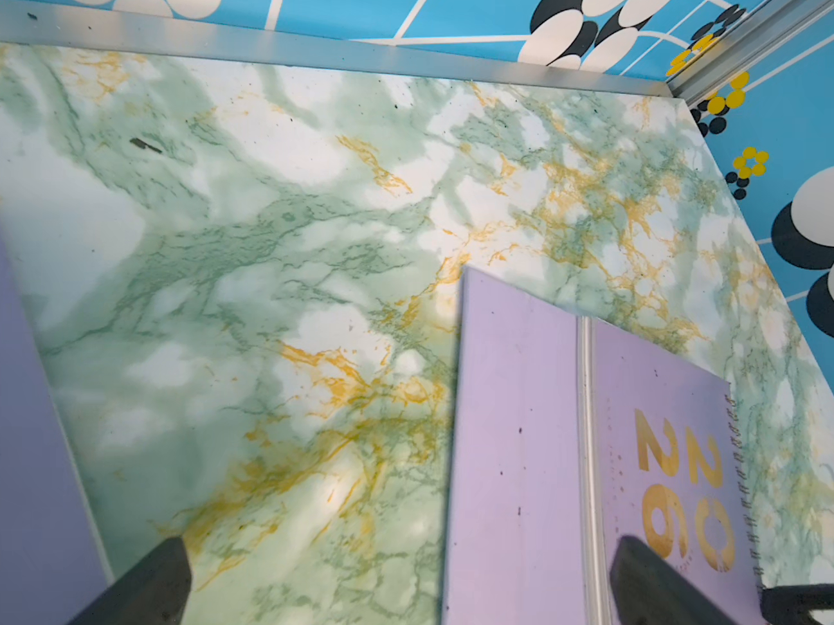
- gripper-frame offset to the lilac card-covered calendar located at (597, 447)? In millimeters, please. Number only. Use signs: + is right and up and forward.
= (+108, -73, +112)
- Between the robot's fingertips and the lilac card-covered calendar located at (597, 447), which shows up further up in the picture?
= the lilac card-covered calendar located at (597, 447)
